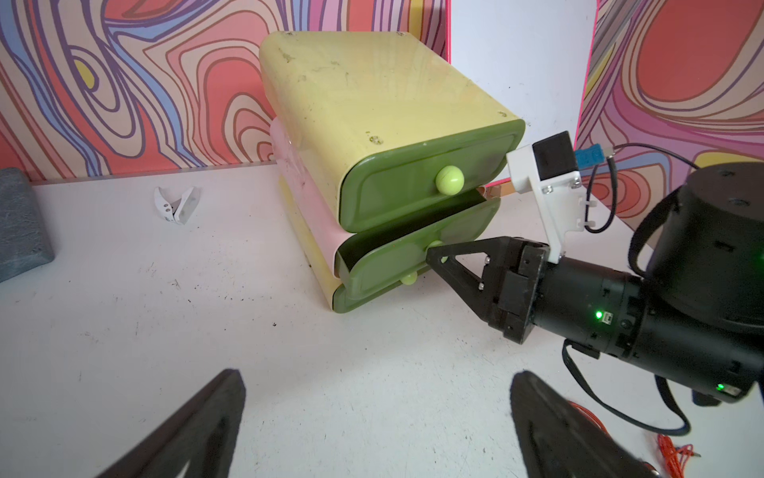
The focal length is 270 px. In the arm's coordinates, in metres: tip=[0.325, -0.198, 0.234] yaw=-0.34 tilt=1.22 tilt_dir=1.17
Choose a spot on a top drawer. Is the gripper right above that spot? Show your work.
Top drawer: pixel (383, 115)
Spot straight below the gripper: (346, 456)
Error right in the image ≈ -0.001 m
Error up in the image ≈ 0.175 m
Image right, in the arm's axes = (cos(yaw), sin(yaw)) = (cos(-0.34), sin(-0.34)) = (0.943, -0.333)
Image up, in the arm's axes = (-sin(yaw), cos(yaw)) = (0.333, 0.943)
Move = error right × image right + error up × image up = -0.001 × (0.943, -0.333) + 0.175 × (0.333, 0.943) = (0.057, 0.165) m
Goal = tip + move = (0.325, -0.198) + (0.057, 0.165) = (0.382, -0.033) m
Length of the move = √(0.057² + 0.165²) = 0.175 m
Lined up (within 0.02 m)? 0.175 ≥ 0.02, so no
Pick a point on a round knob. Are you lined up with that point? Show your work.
Round knob: pixel (449, 180)
Spot straight below the gripper: (346, 456)
Error right in the image ≈ 0.060 m
Error up in the image ≈ 0.153 m
Image right, in the arm's axes = (cos(yaw), sin(yaw)) = (cos(-0.34), sin(-0.34)) = (0.943, -0.333)
Image up, in the arm's axes = (-sin(yaw), cos(yaw)) = (0.333, 0.943)
Move = error right × image right + error up × image up = 0.060 × (0.943, -0.333) + 0.153 × (0.333, 0.943) = (0.108, 0.124) m
Goal = tip + move = (0.325, -0.198) + (0.108, 0.124) = (0.433, -0.074) m
Length of the move = √(0.108² + 0.124²) = 0.164 m
Lined up (within 0.02 m)? 0.164 ≥ 0.02, so no
